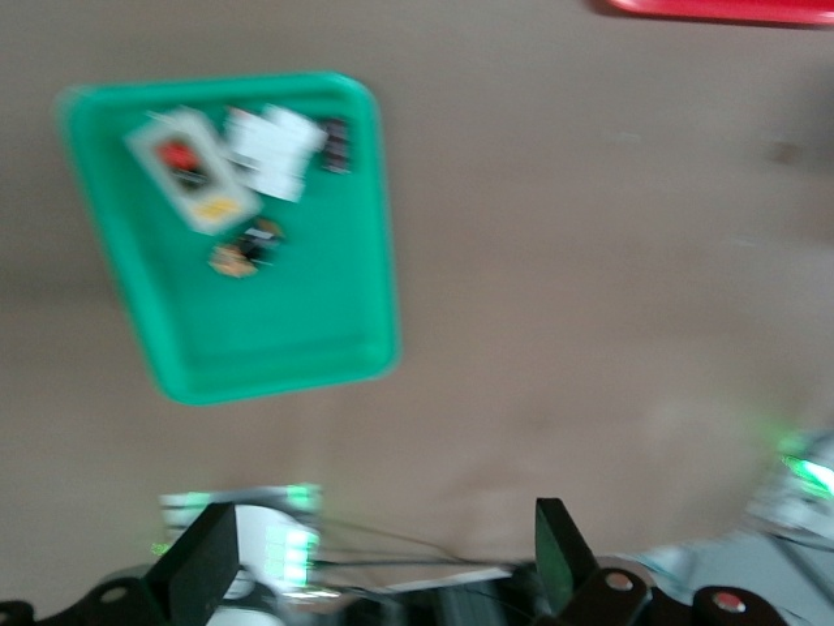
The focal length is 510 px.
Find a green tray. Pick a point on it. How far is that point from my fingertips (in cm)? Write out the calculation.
Where the fingertips would meet: pixel (389, 509), depth ≈ 16.4 cm
Green tray: pixel (308, 322), depth ≈ 58.1 cm
Ahead = object depth - fingertip depth = 58.1 - 16.4 = 41.7 cm
Right of the fingertips ≈ -12.0 cm
Down from the fingertips ≈ -5.7 cm
Distance = √(ahead² + right² + down²) = √(41.7² + (-12.0)² + (-5.7)²) = 43.8 cm
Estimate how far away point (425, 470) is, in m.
0.73
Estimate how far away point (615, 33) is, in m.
0.49
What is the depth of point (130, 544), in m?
0.69
